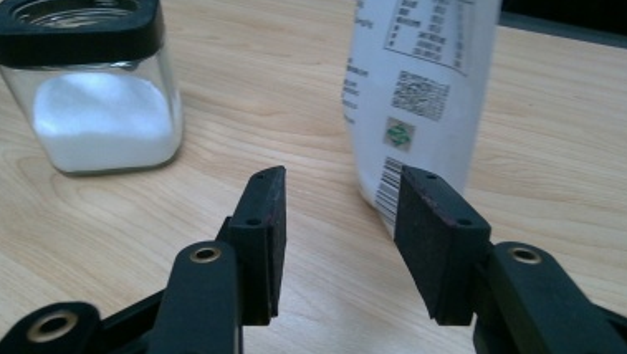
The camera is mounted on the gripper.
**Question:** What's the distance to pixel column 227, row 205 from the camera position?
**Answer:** approx. 19.3 centimetres

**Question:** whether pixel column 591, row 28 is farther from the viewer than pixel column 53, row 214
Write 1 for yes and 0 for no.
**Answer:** 1

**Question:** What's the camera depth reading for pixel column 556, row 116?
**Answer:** approx. 28.6 centimetres

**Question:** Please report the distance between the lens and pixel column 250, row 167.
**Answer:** approx. 21.8 centimetres

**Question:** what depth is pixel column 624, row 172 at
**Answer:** approx. 23.4 centimetres

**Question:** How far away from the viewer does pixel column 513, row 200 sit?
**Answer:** approx. 20.7 centimetres

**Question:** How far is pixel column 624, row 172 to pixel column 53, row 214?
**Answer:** approx. 34.1 centimetres

